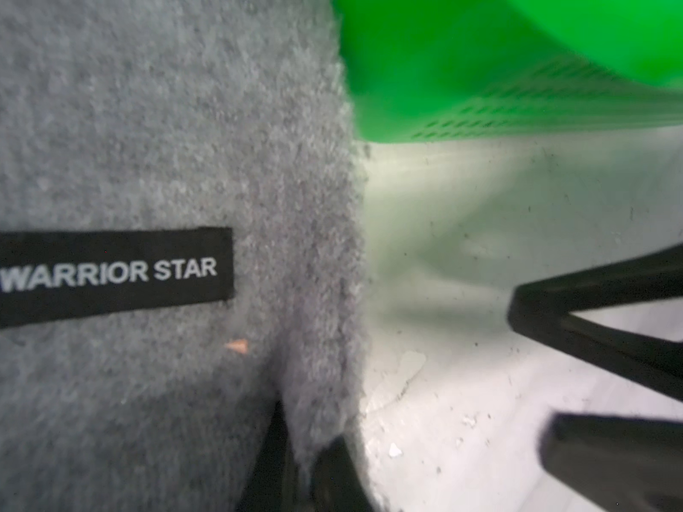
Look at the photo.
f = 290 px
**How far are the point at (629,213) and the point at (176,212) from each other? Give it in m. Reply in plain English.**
The distance separating the point at (629,213) and the point at (176,212) is roughly 0.276m.

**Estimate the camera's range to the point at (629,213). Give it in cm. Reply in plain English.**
From the viewpoint of this photo, the point at (629,213) is 21.5cm away.

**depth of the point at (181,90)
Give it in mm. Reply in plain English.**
In camera coordinates, the point at (181,90) has a depth of 80mm.

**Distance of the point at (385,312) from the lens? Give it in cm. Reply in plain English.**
The point at (385,312) has a depth from the camera of 13.0cm.

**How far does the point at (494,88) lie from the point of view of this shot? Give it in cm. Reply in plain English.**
The camera is separated from the point at (494,88) by 8.3cm.

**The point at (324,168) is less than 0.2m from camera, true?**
Yes.

